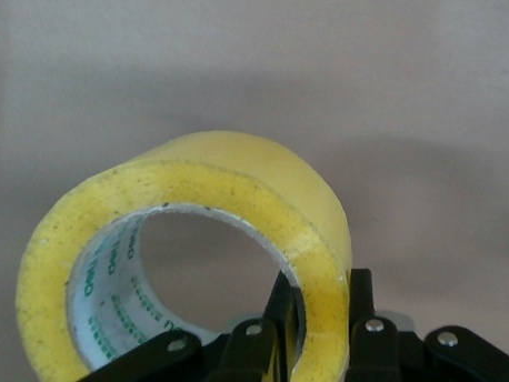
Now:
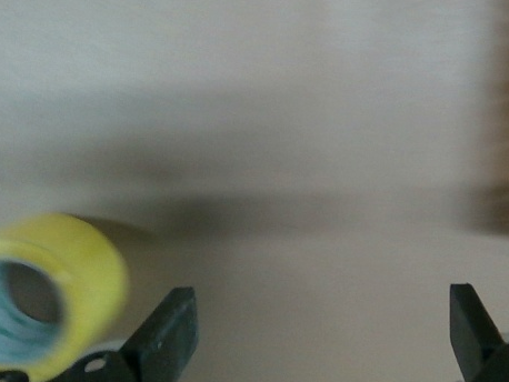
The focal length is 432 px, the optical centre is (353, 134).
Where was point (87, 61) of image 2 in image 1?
[188, 18]
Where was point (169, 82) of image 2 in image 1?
[270, 50]
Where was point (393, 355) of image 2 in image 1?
hidden
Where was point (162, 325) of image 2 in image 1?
on the gripper
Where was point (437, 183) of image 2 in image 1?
out of view
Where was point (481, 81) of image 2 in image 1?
out of view
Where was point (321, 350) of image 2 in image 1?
hidden
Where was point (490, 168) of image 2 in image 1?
out of view
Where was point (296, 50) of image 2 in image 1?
[410, 31]
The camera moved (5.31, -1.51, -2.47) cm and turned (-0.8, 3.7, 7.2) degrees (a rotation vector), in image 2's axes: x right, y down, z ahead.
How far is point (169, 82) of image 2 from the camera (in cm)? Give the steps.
Same point in image 1: (270, 50)
Lens distortion: small
Corrected for the turn = (270, 50) rotated by (0.8, -3.7, -7.2) degrees = (230, 55)
Shift in x = 230 - 169 = 61 px
Pixels from centre = 230 - 353 = -123 px
Depth = (focal length * move right - pixels from centre * move ahead) / shift = (432 * 5.31 - (-123) * (-2.47)) / 61 = (2293.92 - 303.81) / 61 = 1990.11 / 61 = 32.6 cm
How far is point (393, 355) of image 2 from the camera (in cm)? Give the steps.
Same point in image 1: hidden, so can't triangulate
Depth ~ 35.3 cm
